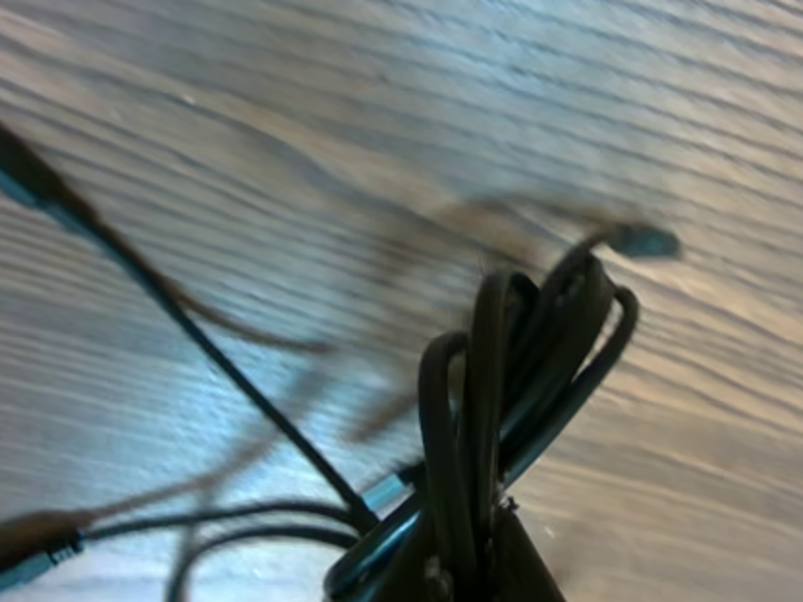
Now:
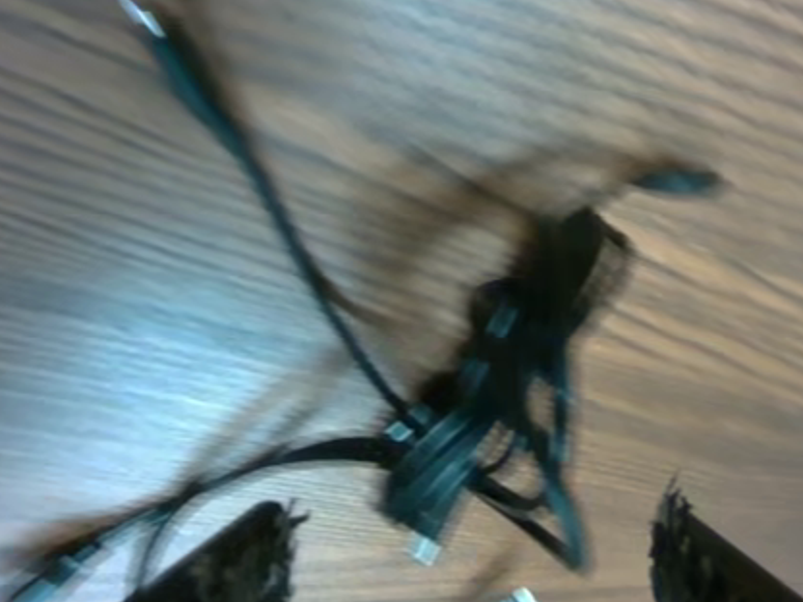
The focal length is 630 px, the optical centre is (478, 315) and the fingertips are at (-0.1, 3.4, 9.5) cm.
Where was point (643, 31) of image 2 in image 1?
[726, 86]
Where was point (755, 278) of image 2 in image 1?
out of view
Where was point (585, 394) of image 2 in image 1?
[662, 450]
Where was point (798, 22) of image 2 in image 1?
out of view
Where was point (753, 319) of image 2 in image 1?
out of view
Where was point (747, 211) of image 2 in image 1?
out of view
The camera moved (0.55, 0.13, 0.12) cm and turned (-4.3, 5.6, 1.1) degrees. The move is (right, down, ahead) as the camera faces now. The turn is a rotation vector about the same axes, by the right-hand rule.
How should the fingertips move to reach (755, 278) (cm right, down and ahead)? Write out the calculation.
Same point in image 1: out of view, so can't triangulate
Estimated depth ≈ 24.3 cm
Right of the camera = (x - centre x) * depth / focal length = (755 - 478) * 24.3 / 630 = 10.7 cm
Down from the camera = (y - centre y) * depth / focal length = (278 - 315) * 24.3 / 630 = -1.4 cm
Offset = (right, down, depth) - fingertips = (10.7, -1.4, 24.3) - (-0.1, 3.4, 9.5) = (10.8, -4.8, 14.8) cm
Between the fingers? no
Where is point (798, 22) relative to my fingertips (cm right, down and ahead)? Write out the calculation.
Same point in image 1: out of view, so can't triangulate
Estimated depth ≈ 19.8 cm
Right of the camera ≈ 10.2 cm
Down from the camera ≈ -9.3 cm
Offset = (right, down, depth) - fingertips = (10.2, -9.3, 19.8) - (-0.1, 3.4, 9.5) = (10.3, -12.7, 10.3) cm
Between the fingers? no
